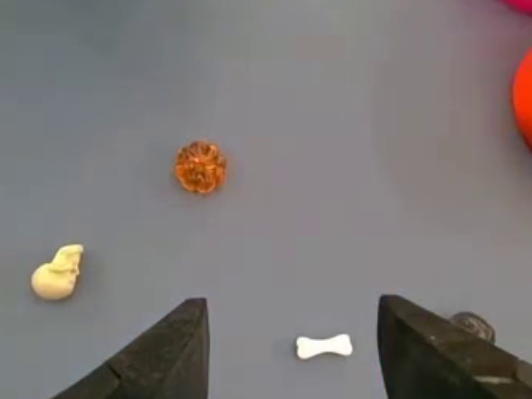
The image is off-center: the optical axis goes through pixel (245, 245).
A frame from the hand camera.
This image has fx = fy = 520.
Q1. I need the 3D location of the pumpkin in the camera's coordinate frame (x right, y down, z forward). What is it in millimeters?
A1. -19, -33, 228

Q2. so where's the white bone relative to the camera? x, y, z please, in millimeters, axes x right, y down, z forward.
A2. 36, 46, 222

